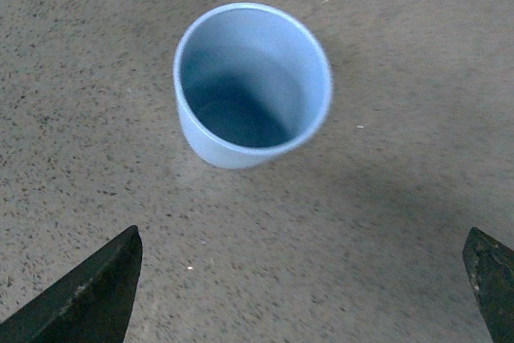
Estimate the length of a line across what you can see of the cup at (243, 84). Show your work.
Physical span: about 7.5 cm
Edge pixels: (176, 94), (330, 72)
Span in the image = sqrt((330 - 176)^2 + (94 - 72)^2) = 156 px
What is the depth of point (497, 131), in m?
0.34
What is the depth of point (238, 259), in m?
0.27
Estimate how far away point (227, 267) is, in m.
0.26
